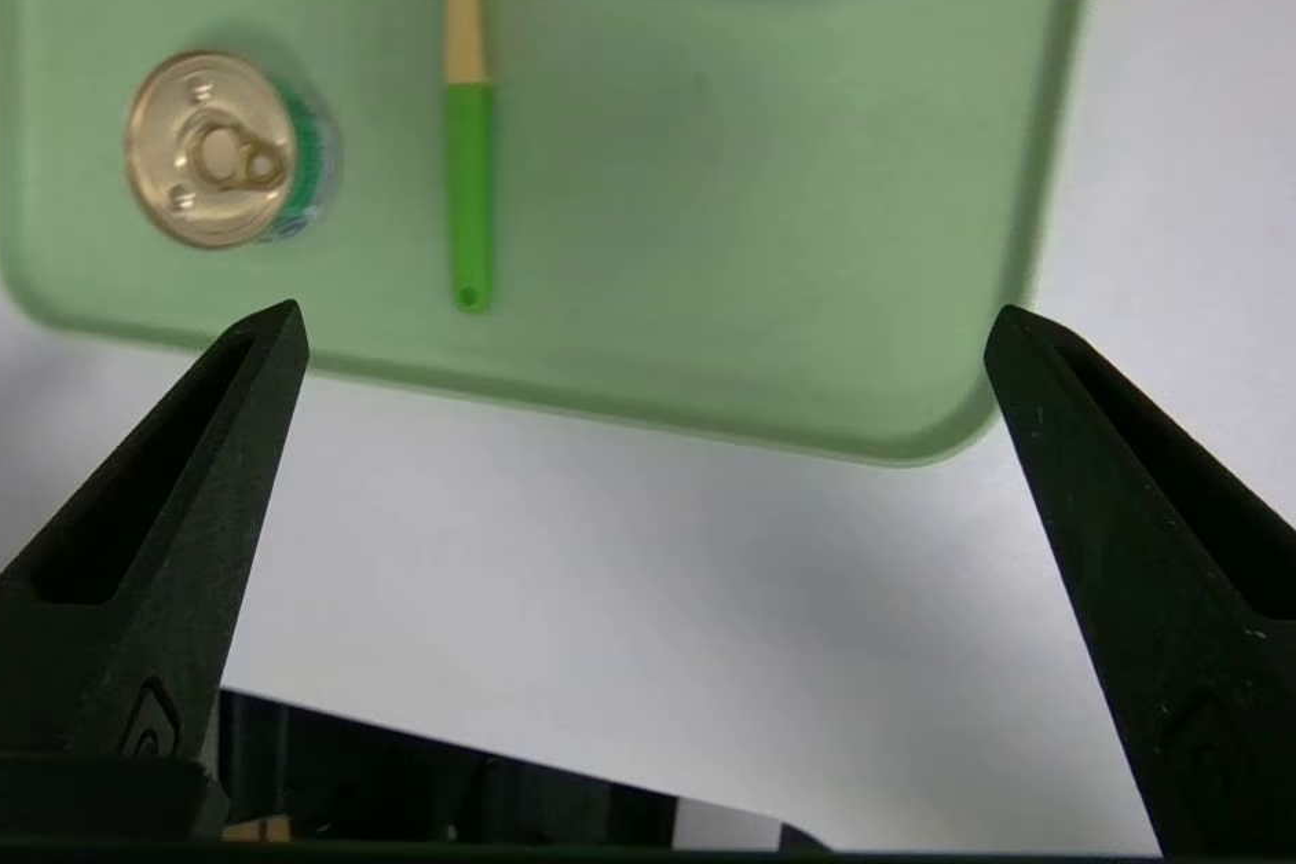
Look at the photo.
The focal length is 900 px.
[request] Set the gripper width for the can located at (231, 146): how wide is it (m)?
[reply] 0.072
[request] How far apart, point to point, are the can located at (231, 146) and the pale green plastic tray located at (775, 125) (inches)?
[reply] 7.1
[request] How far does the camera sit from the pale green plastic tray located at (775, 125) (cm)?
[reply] 28.6
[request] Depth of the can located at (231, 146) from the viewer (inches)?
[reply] 11.7
